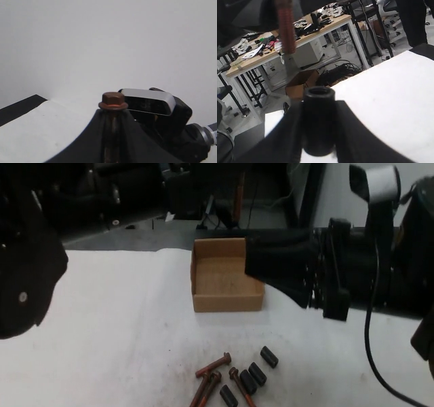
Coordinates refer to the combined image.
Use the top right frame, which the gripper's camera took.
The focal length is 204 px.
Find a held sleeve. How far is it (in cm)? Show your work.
Position in the image: (319, 125)
Opposite edges: (319, 86), (320, 156)
Apparent span = √((320 - 319)² + (156 - 86)²) = 70 px
Physical span ≈ 3.5 cm
Depth = focal length · physical span / apparent span = 204 · 3.5 / 70 = 10.2 cm
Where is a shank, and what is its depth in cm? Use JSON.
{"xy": [285, 17], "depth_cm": 12.4}
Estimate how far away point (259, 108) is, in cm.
267.2
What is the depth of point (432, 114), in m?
0.468
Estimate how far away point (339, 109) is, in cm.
10.3
